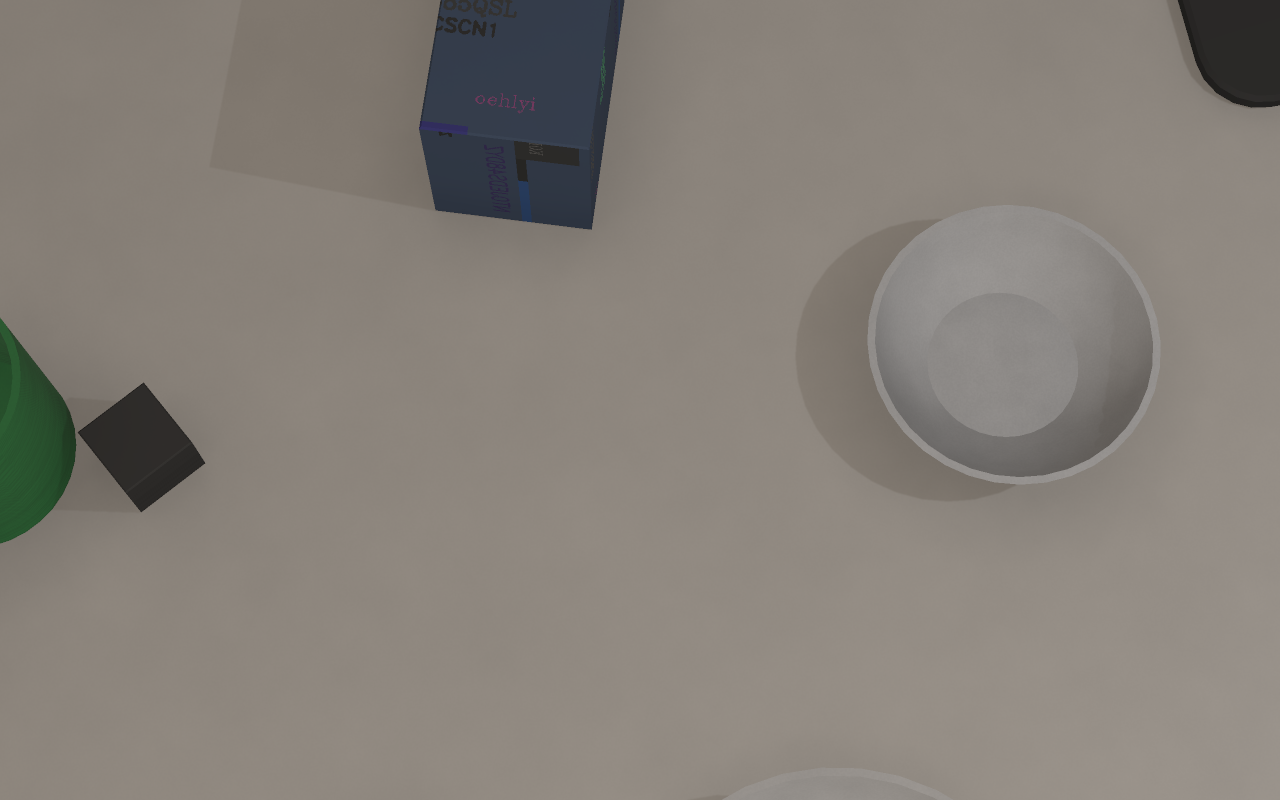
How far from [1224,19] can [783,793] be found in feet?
1.247

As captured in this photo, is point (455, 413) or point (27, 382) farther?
point (455, 413)

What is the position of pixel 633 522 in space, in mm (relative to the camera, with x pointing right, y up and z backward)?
(-3, -49, -957)

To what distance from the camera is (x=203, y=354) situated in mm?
975

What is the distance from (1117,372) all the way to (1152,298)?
44 mm

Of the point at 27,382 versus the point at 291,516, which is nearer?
the point at 27,382

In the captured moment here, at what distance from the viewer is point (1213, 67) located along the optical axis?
3.293 ft

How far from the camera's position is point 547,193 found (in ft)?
3.142

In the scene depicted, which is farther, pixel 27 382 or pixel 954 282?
pixel 954 282

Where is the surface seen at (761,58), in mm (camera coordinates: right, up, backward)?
(51, 144, -1014)

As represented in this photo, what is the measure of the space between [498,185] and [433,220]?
4.8 cm

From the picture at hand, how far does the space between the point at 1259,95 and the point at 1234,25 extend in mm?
33

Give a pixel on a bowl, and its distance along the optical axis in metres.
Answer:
(1014, 344), 0.975 metres

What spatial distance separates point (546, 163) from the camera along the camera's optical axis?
0.927 meters

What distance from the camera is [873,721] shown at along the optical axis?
935 millimetres

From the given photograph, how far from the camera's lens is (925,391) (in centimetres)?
96.6

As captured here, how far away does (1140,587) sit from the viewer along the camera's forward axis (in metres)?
0.951

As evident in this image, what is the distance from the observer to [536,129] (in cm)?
91.0
